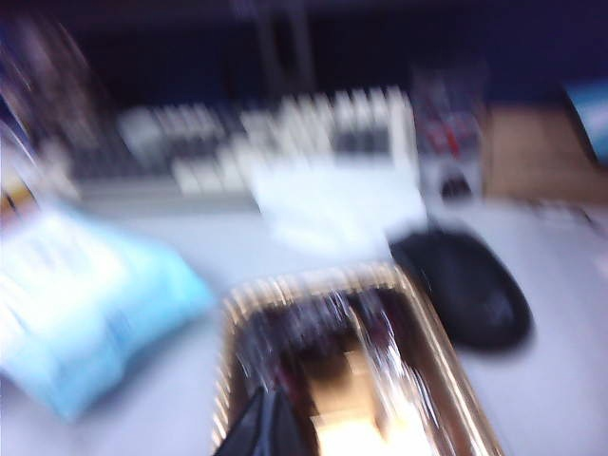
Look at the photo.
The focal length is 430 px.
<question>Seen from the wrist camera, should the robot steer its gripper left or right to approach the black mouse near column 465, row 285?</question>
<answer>right</answer>
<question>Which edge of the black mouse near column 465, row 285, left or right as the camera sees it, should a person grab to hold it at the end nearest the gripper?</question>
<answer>left</answer>
